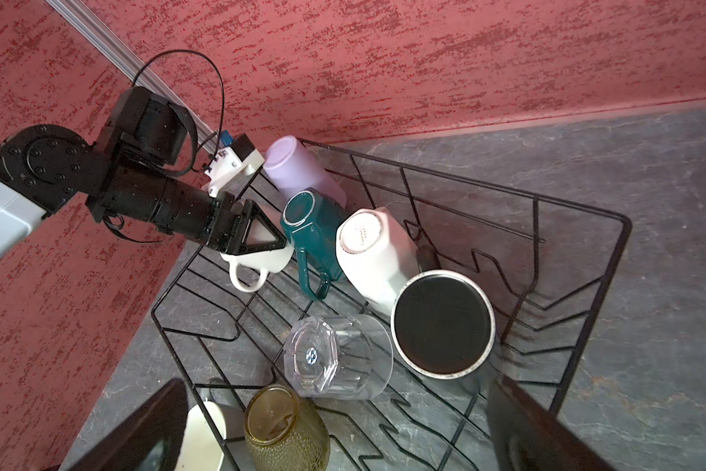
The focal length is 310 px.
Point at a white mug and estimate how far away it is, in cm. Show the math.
Location: (376, 249)
Endpoints: (350, 282), (407, 233)
Span in pixels = sqrt((407 - 350)^2 + (282 - 233)^2) = 75 px
Actual span: about 7.2 cm
Depth = focal length * actual span / span in pixels = 310 * 7.2 / 75 = 29.8 cm
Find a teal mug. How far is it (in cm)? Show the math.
Location: (312, 219)
Endpoints: (306, 295), (318, 192)
Span in pixels = sqrt((318 - 306)^2 + (295 - 192)^2) = 104 px
Actual span: about 12.0 cm
Depth = focal length * actual span / span in pixels = 310 * 12.0 / 104 = 35.8 cm
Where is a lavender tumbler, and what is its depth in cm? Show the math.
Location: (293, 170)
Endpoints: (284, 196), (320, 164)
Span in pixels = sqrt((320 - 284)^2 + (196 - 164)^2) = 48 px
Actual span: about 6.7 cm
Depth = focal length * actual span / span in pixels = 310 * 6.7 / 48 = 43.3 cm
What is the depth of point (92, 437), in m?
0.56
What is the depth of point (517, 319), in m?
0.32
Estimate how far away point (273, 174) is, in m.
0.42
